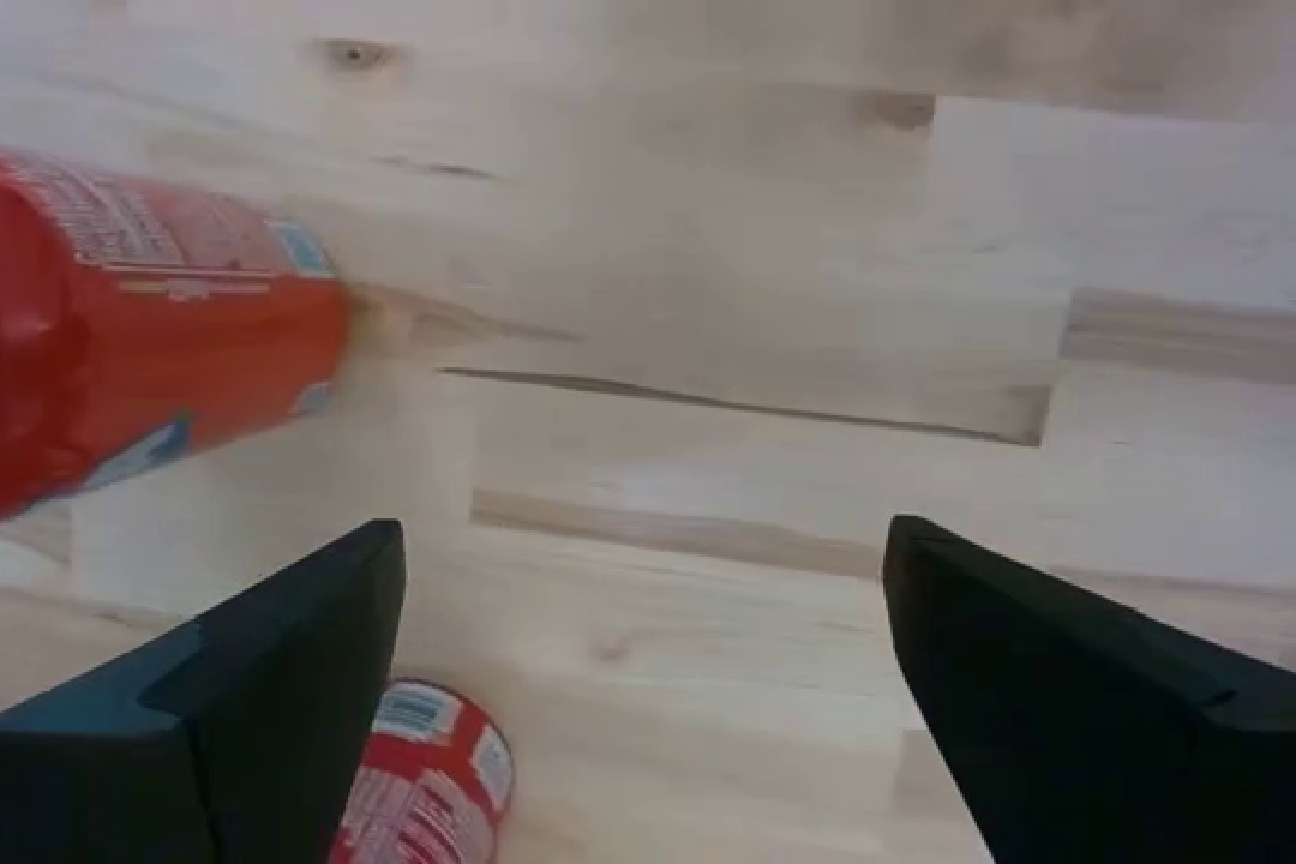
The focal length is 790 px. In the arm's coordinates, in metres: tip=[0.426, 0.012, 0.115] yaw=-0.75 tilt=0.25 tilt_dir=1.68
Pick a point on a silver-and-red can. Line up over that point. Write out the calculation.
Silver-and-red can: at (85, 315)
Where the gripper would land: (704, 416)
Offset right in the picture ≈ -0.093 m
Offset up in the picture ≈ 0.034 m
Picture right, in the arm's axes = (cos(yaw), sin(yaw)) = (cos(-0.75), sin(-0.75)) = (0.732, -0.682)
Picture up, in the arm's axes = (-sin(yaw), cos(yaw)) = (0.682, 0.732)
Move = offset right * picture right + offset up * picture up = -0.093 * (0.732, -0.682) + 0.034 * (0.682, 0.732) = (-0.045, 0.088) m
Goal = tip + move = (0.426, 0.012) + (-0.045, 0.088) = (0.381, 0.100) m
Distance to move = sqrt((-0.045)^2 + 0.088^2) = 0.099 m
Lined up before moving (within 0.02 m)? 0.099 >= 0.02, so no
